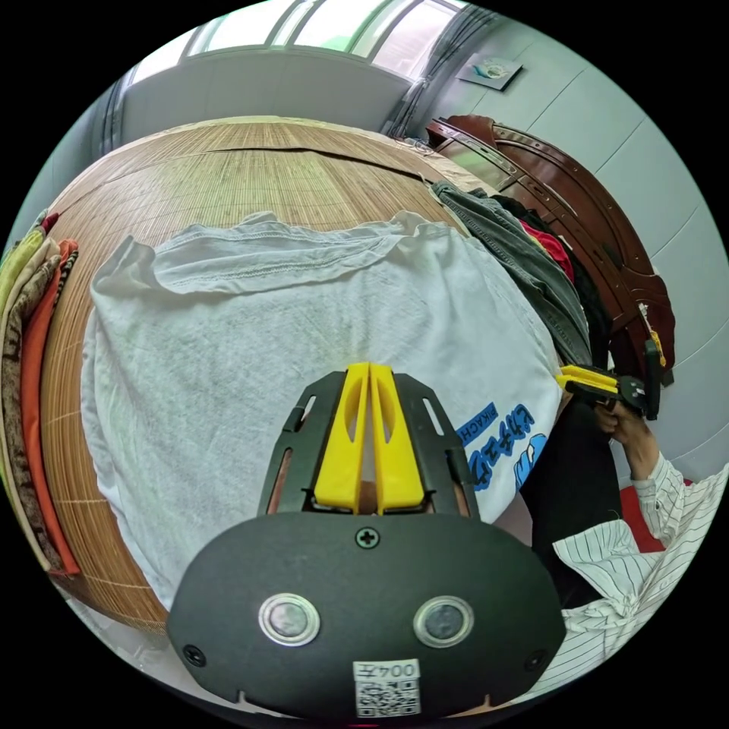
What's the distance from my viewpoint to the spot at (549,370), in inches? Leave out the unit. 16.9
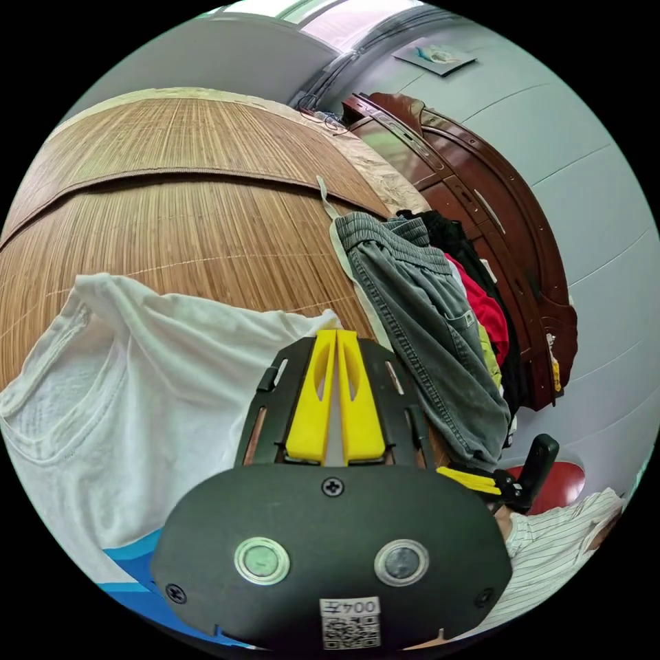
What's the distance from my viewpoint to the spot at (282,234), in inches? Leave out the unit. 12.2
